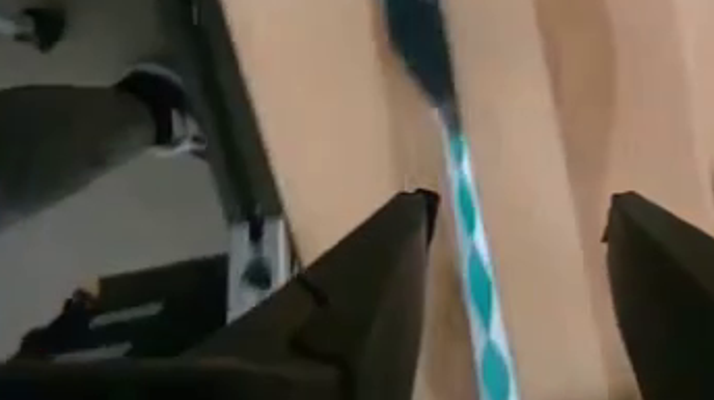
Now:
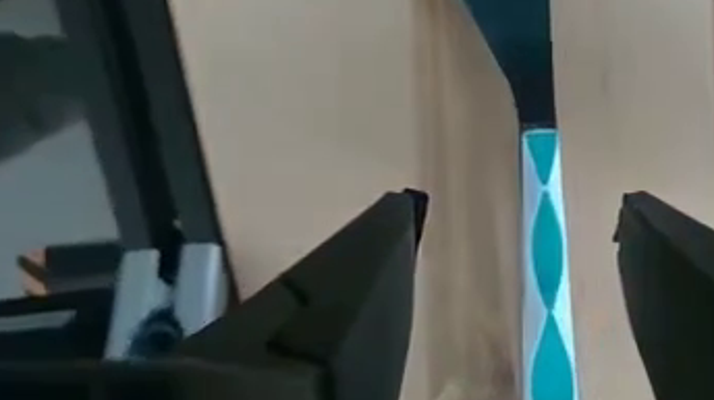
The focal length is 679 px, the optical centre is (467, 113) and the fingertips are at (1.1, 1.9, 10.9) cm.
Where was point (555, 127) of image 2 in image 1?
[465, 136]
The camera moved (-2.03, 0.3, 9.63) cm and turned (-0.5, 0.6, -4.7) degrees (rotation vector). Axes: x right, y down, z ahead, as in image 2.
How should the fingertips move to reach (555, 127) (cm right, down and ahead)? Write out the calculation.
In image 1: (465, 136)
Lens distortion: small
With the camera's turn undone = (465, 136) rotated by (0.5, -0.6, 4.7) degrees = (456, 130)
Disparity in x = 456 - 555 = -99 px
Pixels from centre = 456 - 467 = -11 px
Depth = (focal length · move right - pixels from centre · move ahead) / disparity = (679 · (-2.03) - (-11) · 9.63) / (-99) = (-1378.37 - (-105.93)) / (-99) = -1272.44 / (-99) = 12.9 cm
Right of the camera = (x - centre x) · depth / focal length = (555 - 467) · 12.9 / 679 = 1.7 cm
Down from the camera = (y - centre y) · depth / focal length = (127 - 113) · 12.9 / 679 = 0.3 cm
Offset = (right, down, depth) - fingertips = (1.7, 0.3, 12.9) - (1.1, 1.9, 10.9) = (0.6, -1.6, 2.0) cm
Is that point where the fingertips would close? no
